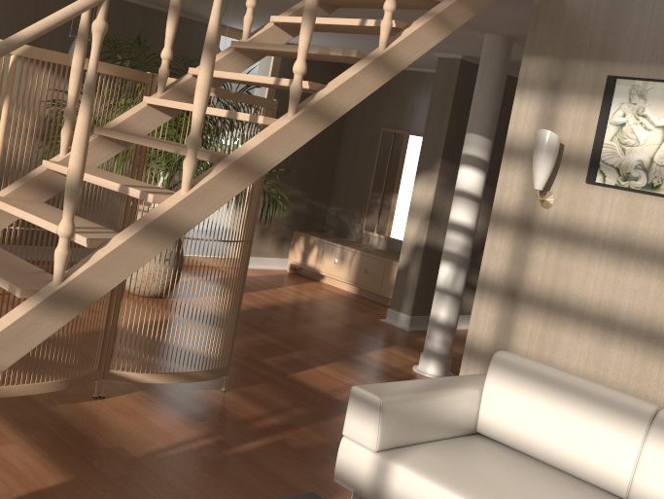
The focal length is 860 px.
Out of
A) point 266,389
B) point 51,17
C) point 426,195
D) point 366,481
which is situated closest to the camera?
point 51,17

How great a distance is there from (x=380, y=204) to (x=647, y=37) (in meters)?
5.62

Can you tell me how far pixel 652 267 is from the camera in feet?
12.0

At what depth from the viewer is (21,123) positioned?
7180mm

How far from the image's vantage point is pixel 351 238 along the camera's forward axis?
31.4ft

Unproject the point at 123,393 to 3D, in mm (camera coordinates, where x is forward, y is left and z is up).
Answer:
(4525, 1079, -744)

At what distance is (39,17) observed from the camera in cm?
708

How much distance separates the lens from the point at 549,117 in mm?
4032

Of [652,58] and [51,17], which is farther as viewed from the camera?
[652,58]

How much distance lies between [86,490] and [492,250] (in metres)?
2.15

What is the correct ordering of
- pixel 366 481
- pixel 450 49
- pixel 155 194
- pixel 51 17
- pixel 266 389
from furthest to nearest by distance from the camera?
pixel 450 49
pixel 266 389
pixel 366 481
pixel 155 194
pixel 51 17

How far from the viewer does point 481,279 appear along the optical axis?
427 centimetres

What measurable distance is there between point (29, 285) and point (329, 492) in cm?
164

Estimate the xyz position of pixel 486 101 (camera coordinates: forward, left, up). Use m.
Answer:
(5.85, -1.06, 1.01)

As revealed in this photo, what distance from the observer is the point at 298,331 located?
6.70m

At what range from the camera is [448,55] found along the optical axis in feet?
24.0

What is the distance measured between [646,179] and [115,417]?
2.66 metres

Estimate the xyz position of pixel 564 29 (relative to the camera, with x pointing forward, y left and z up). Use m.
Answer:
(3.99, -1.09, 1.03)

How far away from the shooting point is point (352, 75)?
11.2 ft

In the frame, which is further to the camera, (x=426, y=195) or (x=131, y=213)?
(x=426, y=195)

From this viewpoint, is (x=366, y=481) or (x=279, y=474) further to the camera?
(x=279, y=474)

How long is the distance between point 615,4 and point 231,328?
2.57 m

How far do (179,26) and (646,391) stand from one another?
5.79m
